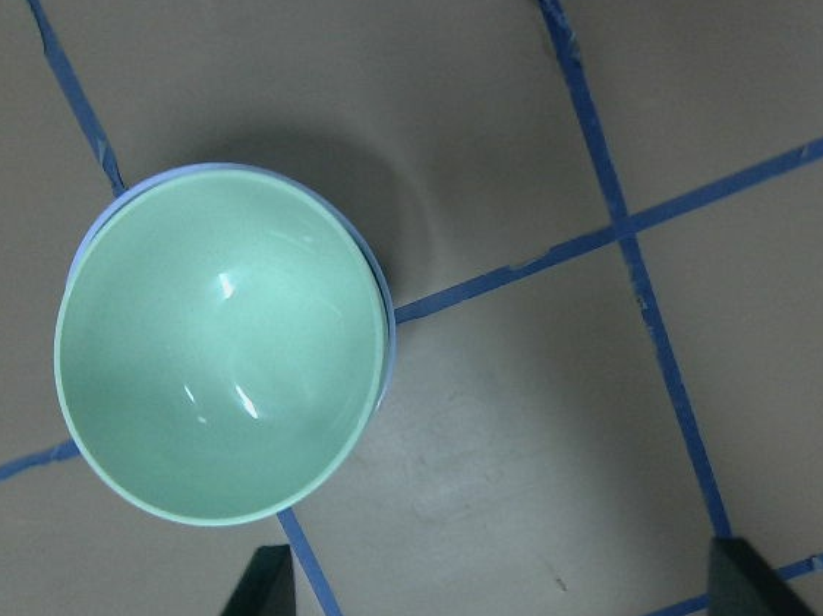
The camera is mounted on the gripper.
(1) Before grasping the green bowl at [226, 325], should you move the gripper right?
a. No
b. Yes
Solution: a
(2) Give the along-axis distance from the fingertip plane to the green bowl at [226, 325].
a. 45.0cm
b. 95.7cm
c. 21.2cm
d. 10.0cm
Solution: c
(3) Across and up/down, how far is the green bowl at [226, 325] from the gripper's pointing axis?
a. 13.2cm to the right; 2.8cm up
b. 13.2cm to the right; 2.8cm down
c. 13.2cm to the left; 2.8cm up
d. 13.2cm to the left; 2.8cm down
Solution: c
